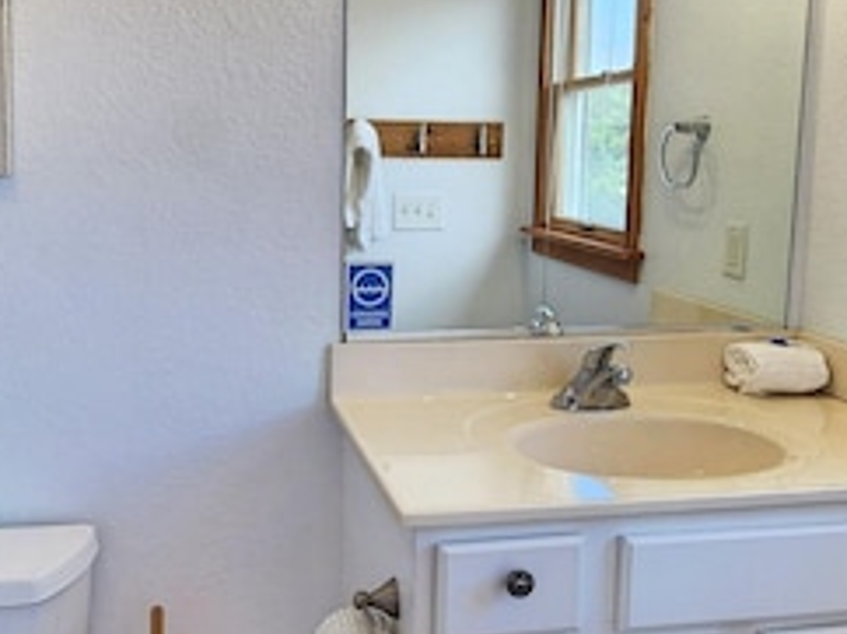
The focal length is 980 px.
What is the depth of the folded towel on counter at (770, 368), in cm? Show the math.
Edges: (721, 369), (830, 369)
Physical size ≈ 19.1 cm
Size in pixels = 830 − 721 = 109 px
Distance from the camera = focal length × physical size ÷ size in pixels = 980 × 19.1 ÷ 109 = 171.7 cm
